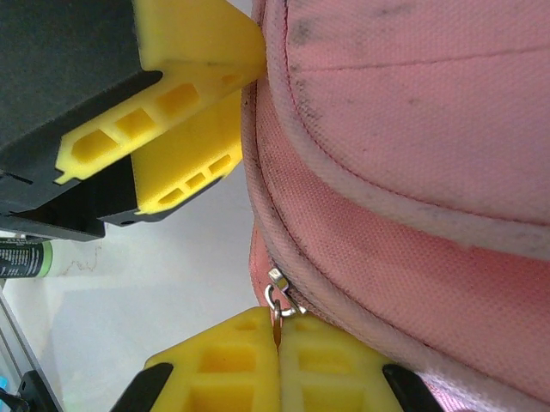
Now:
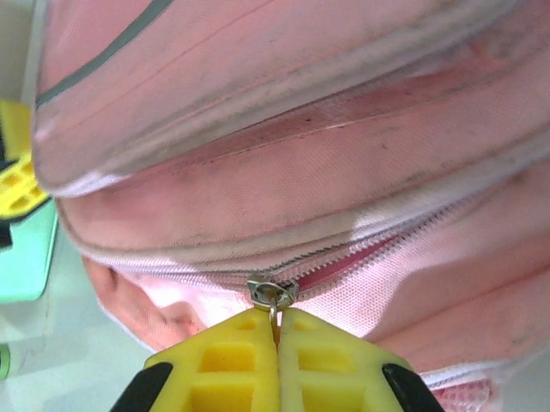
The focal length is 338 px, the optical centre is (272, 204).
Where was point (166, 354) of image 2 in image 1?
on the gripper
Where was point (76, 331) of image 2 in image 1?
[139, 271]
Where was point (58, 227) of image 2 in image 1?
hidden
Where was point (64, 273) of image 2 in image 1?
hidden
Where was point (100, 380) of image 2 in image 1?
[160, 339]
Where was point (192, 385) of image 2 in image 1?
on the gripper
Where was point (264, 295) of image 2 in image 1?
moved
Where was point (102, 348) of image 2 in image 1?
[171, 307]
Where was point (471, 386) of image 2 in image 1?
out of view
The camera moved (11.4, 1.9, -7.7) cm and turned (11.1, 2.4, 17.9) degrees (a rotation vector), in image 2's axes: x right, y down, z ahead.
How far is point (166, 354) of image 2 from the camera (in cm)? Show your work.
Match in image 1: it moves with the camera, so can't triangulate
Depth by eye ≈ 6.7 cm
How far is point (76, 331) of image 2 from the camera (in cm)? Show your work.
Match in image 1: (139, 271)
Lens distortion: small
Without the rotation = (139, 271) rotated by (-11.1, -2.4, -17.9) degrees = (153, 388)
Disparity in x = 153 − 76 = 77 px
Pixels from centre = 153 − 272 = -119 px
Depth = (focal length × move right − pixels from centre × move ahead) ÷ disparity = (338 × 11.4 − (-119) × (-7.7)) ÷ 77 = (3853.2 − 916.3) ÷ 77 = 2936.9 ÷ 77 = 38.1 cm
